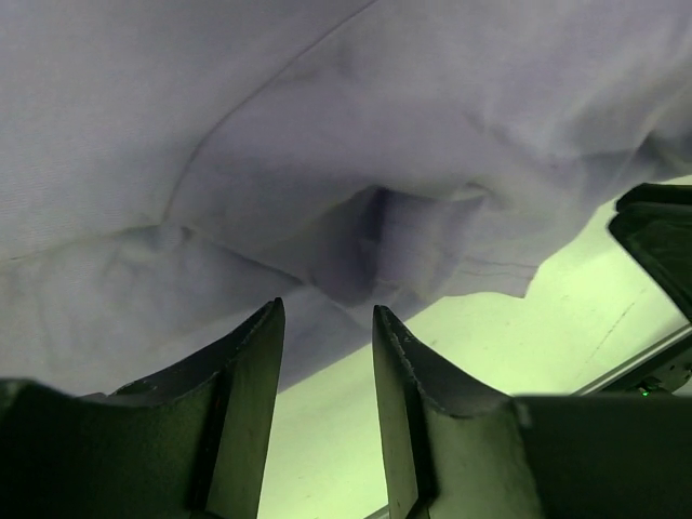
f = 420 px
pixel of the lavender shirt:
(410,131)
